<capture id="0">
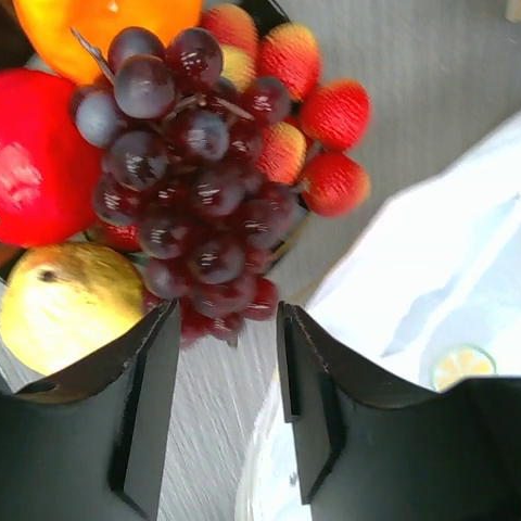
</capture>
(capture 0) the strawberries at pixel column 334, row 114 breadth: 3.5 cm
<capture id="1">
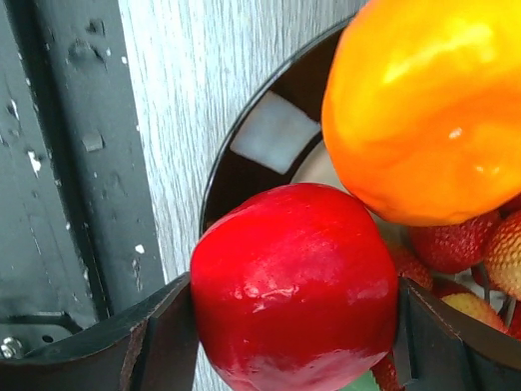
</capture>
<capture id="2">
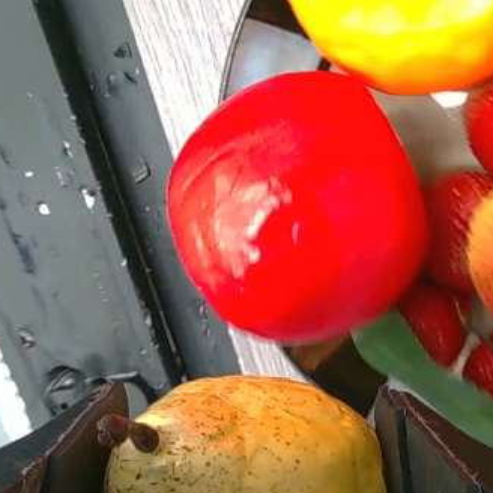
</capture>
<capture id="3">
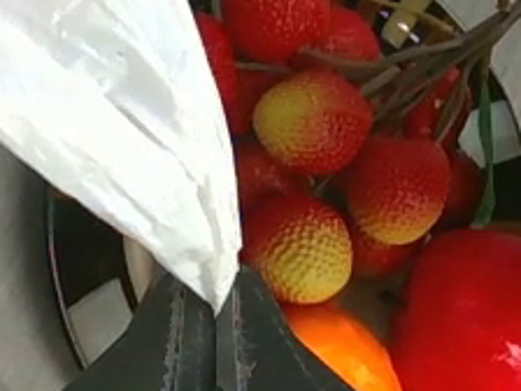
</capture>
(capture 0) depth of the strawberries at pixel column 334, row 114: 22.4 cm
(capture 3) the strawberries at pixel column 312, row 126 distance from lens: 30.5 cm
